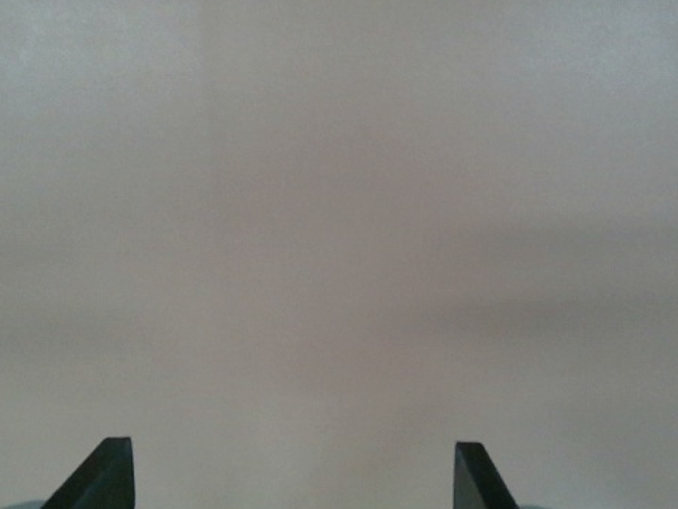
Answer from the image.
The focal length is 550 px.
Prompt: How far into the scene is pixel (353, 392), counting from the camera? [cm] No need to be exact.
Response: 64 centimetres

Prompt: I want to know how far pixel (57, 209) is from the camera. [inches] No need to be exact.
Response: 22 inches

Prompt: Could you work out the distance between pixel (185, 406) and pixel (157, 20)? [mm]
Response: 422 millimetres

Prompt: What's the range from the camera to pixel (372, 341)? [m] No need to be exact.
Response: 0.62 metres

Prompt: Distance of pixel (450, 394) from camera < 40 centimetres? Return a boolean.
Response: false

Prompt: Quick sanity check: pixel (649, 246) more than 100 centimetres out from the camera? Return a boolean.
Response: false

